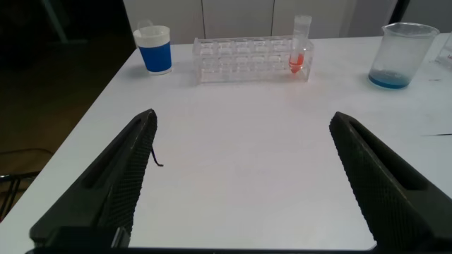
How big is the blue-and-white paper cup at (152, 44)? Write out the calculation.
Actual span ≈ 11.0 cm
Edge pixels: (151, 25), (154, 74)
Apparent span = √((154 - 151)² + (74 - 25)²) = 49 px
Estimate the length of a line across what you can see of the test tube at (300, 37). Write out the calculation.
Actual span ≈ 10.5 cm
Edge pixels: (296, 72), (303, 16)
Apparent span = √((303 - 296)² + (72 - 16)²) = 56 px
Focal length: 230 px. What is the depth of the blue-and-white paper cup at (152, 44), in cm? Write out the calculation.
Distance from the camera = focal length · actual span / apparent span = 230 · 11.0 / 49 = 51.6 cm
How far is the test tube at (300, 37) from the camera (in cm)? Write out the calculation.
Distance from the camera = focal length · actual span / apparent span = 230 · 10.5 / 56 = 43.1 cm
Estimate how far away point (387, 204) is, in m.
0.08
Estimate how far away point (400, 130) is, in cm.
35.5
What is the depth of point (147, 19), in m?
1.22
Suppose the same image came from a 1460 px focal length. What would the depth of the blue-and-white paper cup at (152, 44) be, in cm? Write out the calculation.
Distance from the camera = focal length · actual span / apparent span = 1460 · 11.0 / 49 = 327.8 cm
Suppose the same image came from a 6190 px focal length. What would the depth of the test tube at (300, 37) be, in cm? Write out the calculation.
Distance from the camera = focal length · actual span / apparent span = 6190 · 10.5 / 56 = 1160.6 cm
